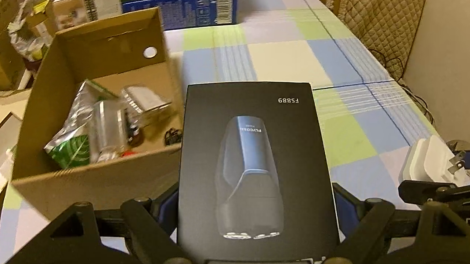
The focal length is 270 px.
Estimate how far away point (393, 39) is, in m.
0.953
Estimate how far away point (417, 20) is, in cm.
91.1
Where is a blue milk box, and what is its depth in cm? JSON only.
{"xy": [181, 11], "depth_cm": 59.9}
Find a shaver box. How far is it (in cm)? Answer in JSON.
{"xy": [256, 196], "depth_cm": 12.4}
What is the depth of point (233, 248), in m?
0.113
